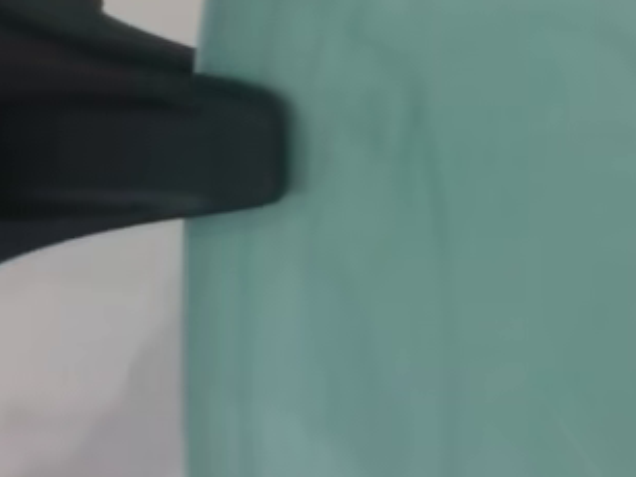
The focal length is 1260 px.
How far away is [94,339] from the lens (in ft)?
1.938

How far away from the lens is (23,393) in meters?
0.622

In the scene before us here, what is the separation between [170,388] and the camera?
538 mm

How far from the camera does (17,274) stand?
2.162 ft

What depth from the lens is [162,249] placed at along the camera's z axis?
0.571 meters

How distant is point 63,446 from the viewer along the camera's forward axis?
0.585 metres

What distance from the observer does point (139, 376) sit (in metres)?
0.557

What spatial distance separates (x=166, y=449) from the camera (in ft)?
1.736

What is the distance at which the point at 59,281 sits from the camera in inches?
24.72
